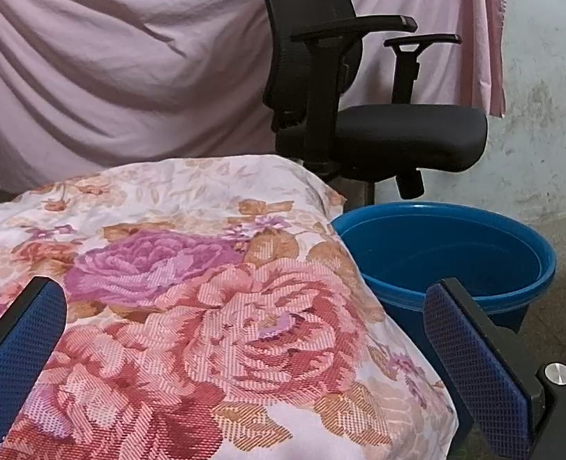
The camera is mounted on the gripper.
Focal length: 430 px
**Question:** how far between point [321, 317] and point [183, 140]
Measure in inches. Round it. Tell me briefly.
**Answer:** Estimated: 43 in.

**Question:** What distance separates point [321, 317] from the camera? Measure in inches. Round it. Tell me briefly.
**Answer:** It's 10 in away.

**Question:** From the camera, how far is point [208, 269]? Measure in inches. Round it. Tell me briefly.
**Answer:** Roughly 12 in.

